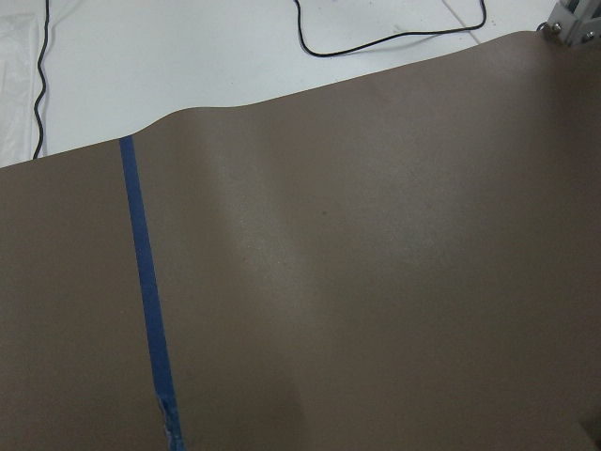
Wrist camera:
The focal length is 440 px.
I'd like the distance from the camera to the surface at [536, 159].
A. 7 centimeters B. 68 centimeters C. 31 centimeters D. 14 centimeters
C
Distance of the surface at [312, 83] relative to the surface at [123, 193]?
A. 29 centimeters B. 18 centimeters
A
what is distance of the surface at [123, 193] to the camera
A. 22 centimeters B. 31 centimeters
B
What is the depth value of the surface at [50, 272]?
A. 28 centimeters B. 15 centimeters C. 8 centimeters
A
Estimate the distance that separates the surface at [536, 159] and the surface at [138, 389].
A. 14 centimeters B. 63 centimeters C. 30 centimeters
C
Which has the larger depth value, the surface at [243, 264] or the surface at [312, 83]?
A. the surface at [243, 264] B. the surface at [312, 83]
B
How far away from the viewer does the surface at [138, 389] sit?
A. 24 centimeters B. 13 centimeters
A
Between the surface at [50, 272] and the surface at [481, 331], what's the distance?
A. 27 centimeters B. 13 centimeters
A
